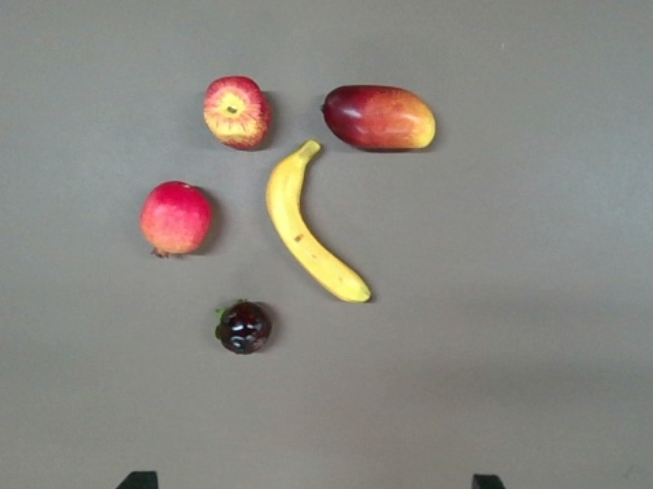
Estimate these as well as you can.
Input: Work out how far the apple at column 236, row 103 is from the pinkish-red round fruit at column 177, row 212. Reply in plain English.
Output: Somewhere around 13.0 cm.
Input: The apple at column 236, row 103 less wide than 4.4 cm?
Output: No.
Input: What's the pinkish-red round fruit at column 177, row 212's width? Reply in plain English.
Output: I'd put it at 7.5 cm.
